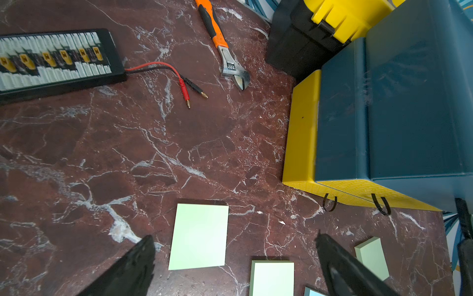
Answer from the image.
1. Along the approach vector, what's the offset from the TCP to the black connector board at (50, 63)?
6.3 inches
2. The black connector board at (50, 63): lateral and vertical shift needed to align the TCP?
left 8.8 inches, up 3.3 inches
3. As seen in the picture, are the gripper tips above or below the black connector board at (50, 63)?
below
